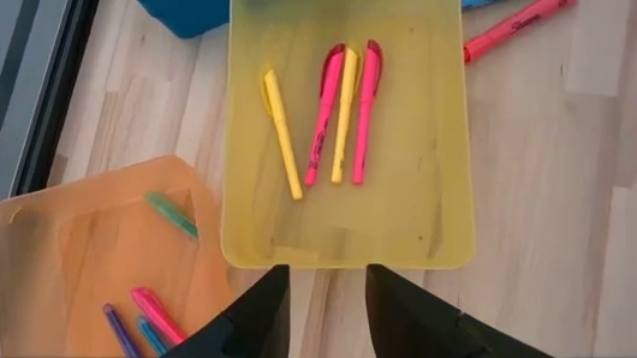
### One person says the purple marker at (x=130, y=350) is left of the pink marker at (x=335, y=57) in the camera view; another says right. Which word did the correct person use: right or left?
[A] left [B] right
[A]

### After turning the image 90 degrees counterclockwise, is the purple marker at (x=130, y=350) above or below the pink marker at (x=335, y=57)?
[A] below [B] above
[A]

